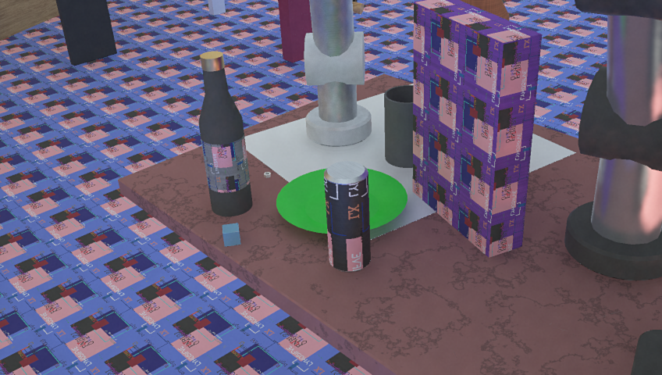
(1) How far is point (645,175) from me, looking through this camera?
Solution: 836 millimeters
(2) Please compute the straight-line distance between the box at pixel (474,119) and point (147,280).
Solution: 1350 millimeters
(3) Estimate depth: point (490,187).
Solution: 887 millimeters
(4) Where along the depth axis is the bottle at pixel (223,142), counting from the camera?
Solution: 994 millimeters
(5) Does point (402,136) sit beyond the 800 millimeters mark from the camera?
Solution: yep
